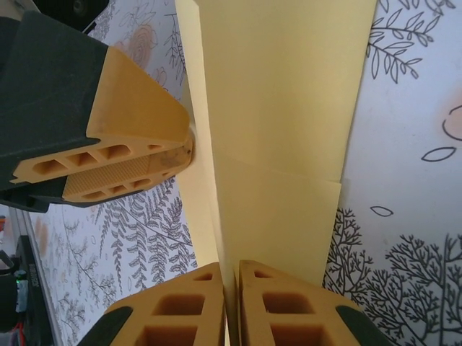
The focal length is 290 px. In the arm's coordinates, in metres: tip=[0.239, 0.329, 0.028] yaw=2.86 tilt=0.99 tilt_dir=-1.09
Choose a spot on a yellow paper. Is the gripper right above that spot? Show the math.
Yellow paper: pixel (281, 108)
Where the gripper would land: (262, 271)
Gap right in the image ≈ 0.016 m
Gap up in the image ≈ 0.056 m
Image right, in the arm's axes = (cos(yaw), sin(yaw)) = (cos(2.86), sin(2.86)) = (-0.961, 0.278)
Image up, in the arm's axes = (-sin(yaw), cos(yaw)) = (-0.278, -0.961)
Move = gap right × image right + gap up × image up = 0.016 × (-0.961, 0.278) + 0.056 × (-0.278, -0.961) = (-0.031, -0.049) m
Goal = tip + move = (0.239, 0.329) + (-0.031, -0.049) = (0.208, 0.280) m
Length of the move = √((-0.031)² + (-0.049)²) = 0.058 m
Lined up (within 0.02 m)? 0.058 ≥ 0.02, so no
